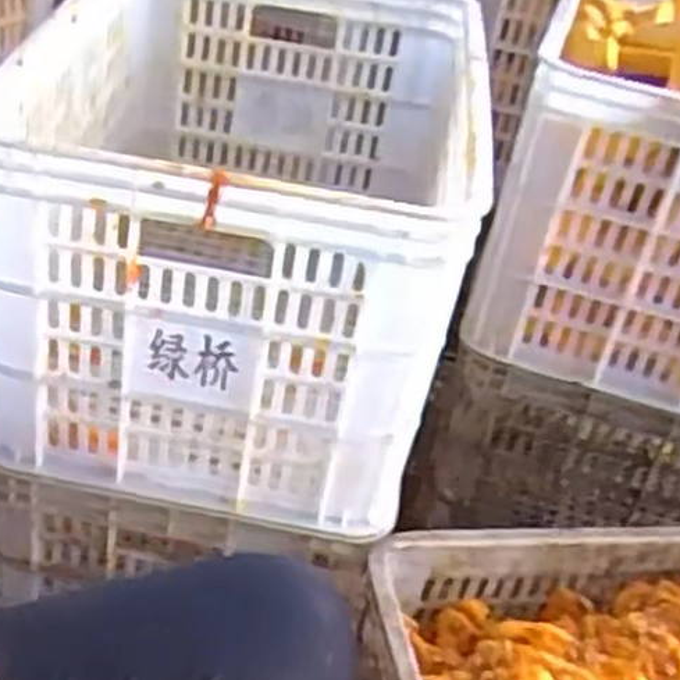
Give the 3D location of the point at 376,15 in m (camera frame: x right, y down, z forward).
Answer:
(0.033, -0.325, 1.110)

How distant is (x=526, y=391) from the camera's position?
3.552ft

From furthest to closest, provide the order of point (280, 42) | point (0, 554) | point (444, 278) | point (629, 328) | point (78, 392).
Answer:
point (280, 42) > point (629, 328) > point (0, 554) > point (78, 392) > point (444, 278)

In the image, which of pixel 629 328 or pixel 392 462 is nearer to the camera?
pixel 392 462

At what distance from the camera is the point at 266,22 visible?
1.116 metres

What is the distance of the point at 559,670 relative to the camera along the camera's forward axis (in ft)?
2.422

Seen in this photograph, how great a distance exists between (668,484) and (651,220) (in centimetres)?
30.2

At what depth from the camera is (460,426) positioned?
44.61 inches

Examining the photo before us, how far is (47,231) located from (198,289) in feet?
0.361

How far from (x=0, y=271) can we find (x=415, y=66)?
55.6 centimetres

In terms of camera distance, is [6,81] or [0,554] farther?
[0,554]

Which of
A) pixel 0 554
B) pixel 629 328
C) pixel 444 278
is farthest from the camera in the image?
pixel 629 328

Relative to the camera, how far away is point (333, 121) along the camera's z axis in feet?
3.824

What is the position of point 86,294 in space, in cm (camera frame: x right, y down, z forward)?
(-18.0, -3.3, 74.4)

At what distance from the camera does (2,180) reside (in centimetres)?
69.0

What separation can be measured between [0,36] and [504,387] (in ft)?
2.345

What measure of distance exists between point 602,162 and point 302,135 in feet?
1.182

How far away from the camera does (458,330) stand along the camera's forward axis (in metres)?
1.070

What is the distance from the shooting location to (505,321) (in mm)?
1040

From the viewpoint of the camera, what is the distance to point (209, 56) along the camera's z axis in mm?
1140

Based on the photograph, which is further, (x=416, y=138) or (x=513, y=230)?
(x=416, y=138)

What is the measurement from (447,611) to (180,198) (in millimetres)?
433

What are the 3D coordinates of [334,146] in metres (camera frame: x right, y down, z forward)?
(-0.009, -0.210, 1.188)
